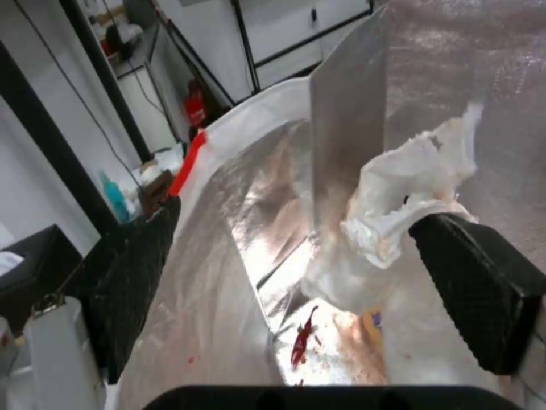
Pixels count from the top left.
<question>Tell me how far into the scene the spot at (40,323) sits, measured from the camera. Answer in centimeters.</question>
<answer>6.3 cm</answer>
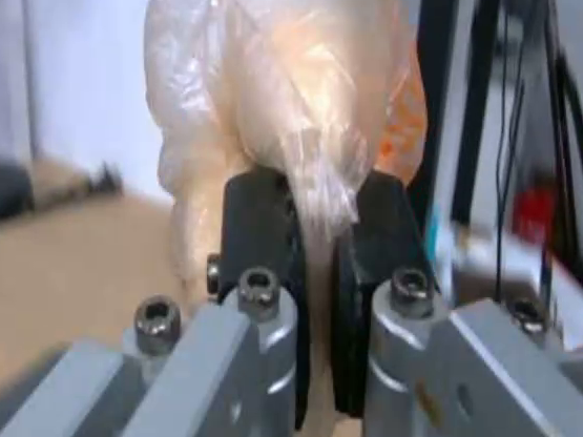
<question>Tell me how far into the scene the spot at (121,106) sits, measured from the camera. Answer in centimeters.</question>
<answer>75.2 cm</answer>
